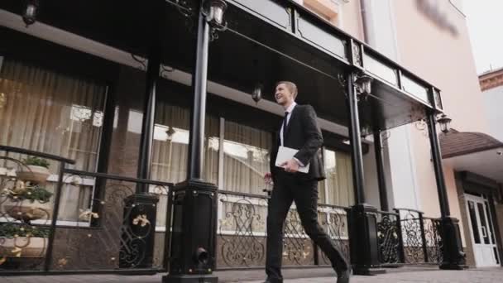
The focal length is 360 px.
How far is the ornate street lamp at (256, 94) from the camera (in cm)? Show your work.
Edges: (256, 83), (256, 103)
Actual span ~ 37.0 cm
Apparent span = 103 - 83 = 20 px
Distance = focal length * actual span / apparent span = 360 * 37.0 / 20 = 666.0 cm
